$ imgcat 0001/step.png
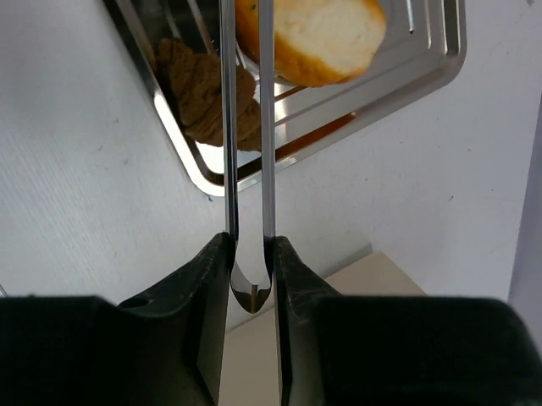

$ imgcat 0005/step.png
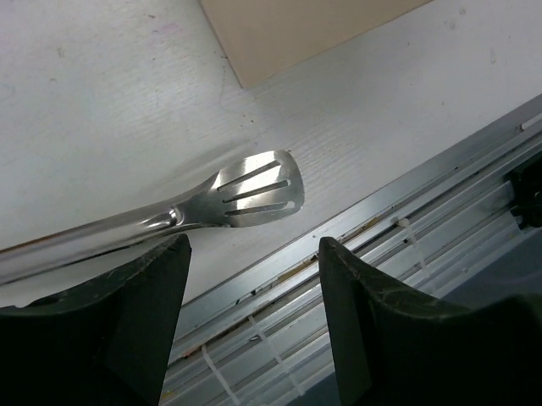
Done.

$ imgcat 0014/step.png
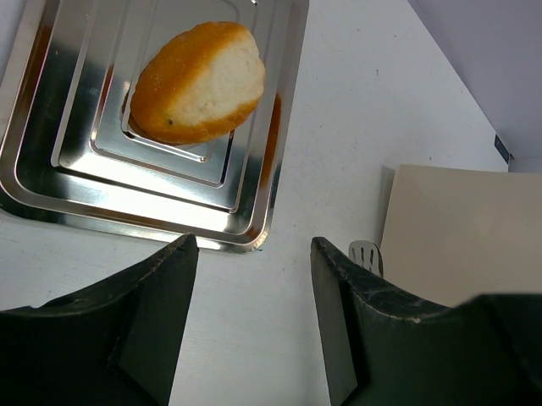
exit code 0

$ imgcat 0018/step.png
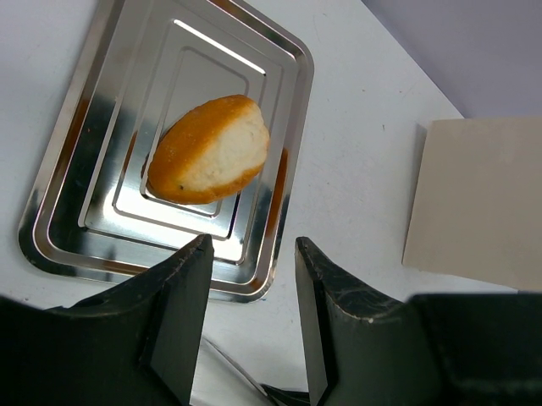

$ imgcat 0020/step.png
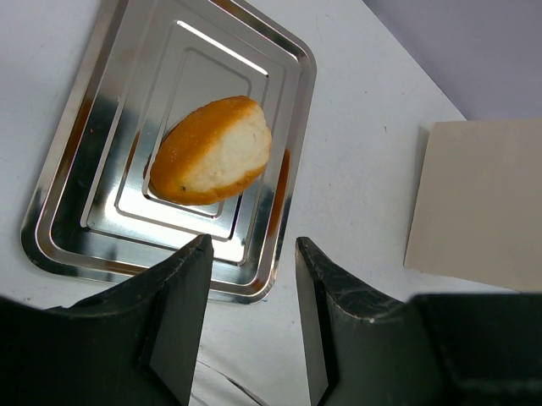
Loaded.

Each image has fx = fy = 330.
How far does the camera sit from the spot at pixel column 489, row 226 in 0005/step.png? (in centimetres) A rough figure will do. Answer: approx. 34 cm
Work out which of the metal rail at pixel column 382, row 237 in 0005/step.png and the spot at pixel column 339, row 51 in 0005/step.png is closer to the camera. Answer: the spot at pixel column 339, row 51 in 0005/step.png
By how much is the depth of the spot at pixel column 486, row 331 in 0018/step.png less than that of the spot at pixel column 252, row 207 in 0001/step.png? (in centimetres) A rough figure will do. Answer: 32 cm
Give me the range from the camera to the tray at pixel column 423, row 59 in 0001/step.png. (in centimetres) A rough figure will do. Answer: approx. 37 cm
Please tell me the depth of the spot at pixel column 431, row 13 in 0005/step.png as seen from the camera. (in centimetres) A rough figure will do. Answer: approx. 29 cm
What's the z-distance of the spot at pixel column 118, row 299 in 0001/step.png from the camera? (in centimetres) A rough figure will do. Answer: approx. 33 cm
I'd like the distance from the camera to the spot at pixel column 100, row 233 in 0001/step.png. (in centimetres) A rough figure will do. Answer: approx. 30 cm
